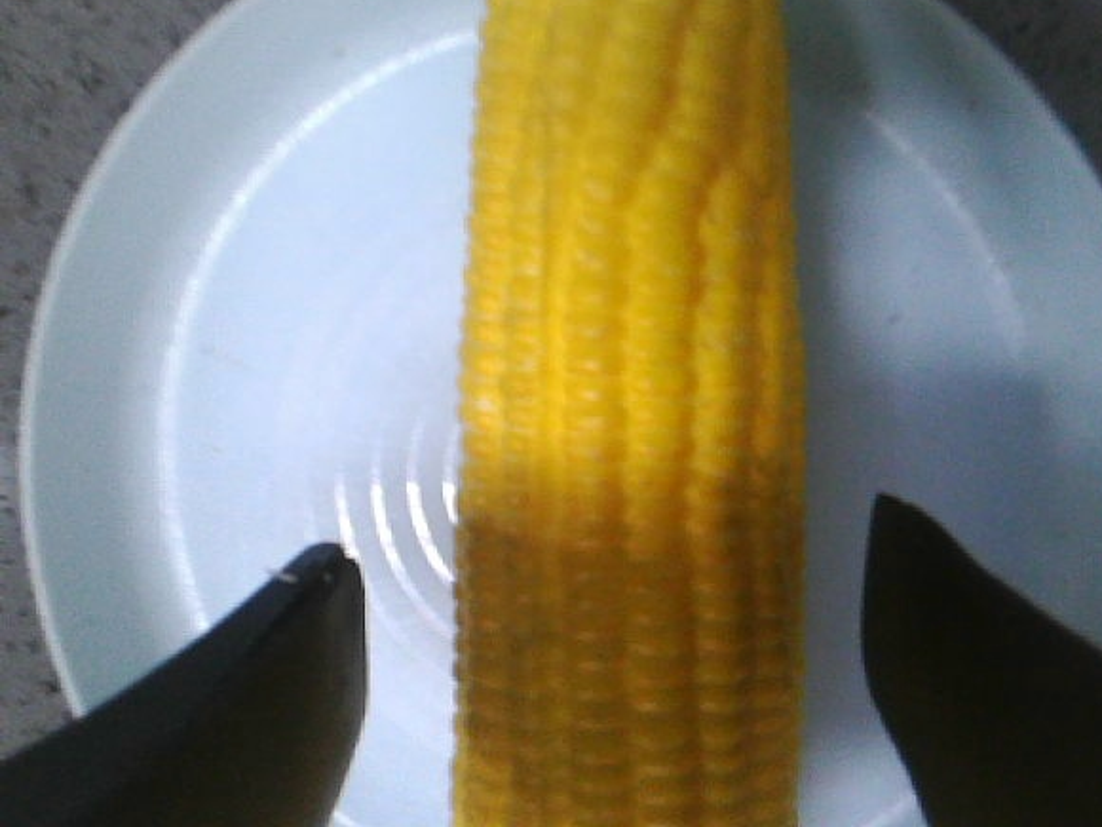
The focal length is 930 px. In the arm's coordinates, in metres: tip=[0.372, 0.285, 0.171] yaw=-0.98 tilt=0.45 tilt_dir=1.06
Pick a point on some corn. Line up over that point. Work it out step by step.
Corn: at (631, 531)
Going straight down, the gripper lands at: (626, 605)
Offset right in the picture ≈ 0.002 m
Offset up in the picture ≈ 0.011 m
Picture right, in the arm's axes = (cos(yaw), sin(yaw)) = (cos(-0.98), sin(-0.98)) = (0.557, -0.830)
Picture up, in the arm's axes = (-sin(yaw), cos(yaw)) = (0.830, 0.557)
Move = offset right × picture right + offset up × picture up = 0.002 × (0.557, -0.830) + 0.011 × (0.830, 0.557) = (0.010, 0.004) m
New position = tip + move = (0.372, 0.285) + (0.010, 0.004) = (0.382, 0.289) m
Length of the move = √(0.010² + 0.004²) = 0.011 m
Already lined up (within 0.02 m)? 0.011 < 0.02, so yes
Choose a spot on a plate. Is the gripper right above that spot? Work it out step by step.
Plate: at (242, 379)
Going straight down, the gripper lands at: (626, 605)
Offset right in the picture ≈ -0.079 m
Offset up in the picture ≈ 0.030 m
Picture right, in the arm's axes = (cos(yaw), sin(yaw)) = (cos(-0.98), sin(-0.98)) = (0.557, -0.830)
Picture up, in the arm's axes = (-sin(yaw), cos(yaw)) = (0.830, 0.557)
Move = offset right × picture right + offset up × picture up = -0.079 × (0.557, -0.830) + 0.030 × (0.830, 0.557) = (-0.019, 0.082) m
New position = tip + move = (0.372, 0.285) + (-0.019, 0.082) = (0.353, 0.367) m
Length of the move = √((-0.019)² + 0.082²) = 0.084 m
Lined up (within 0.02 m)? 0.084 ≥ 0.02, so no
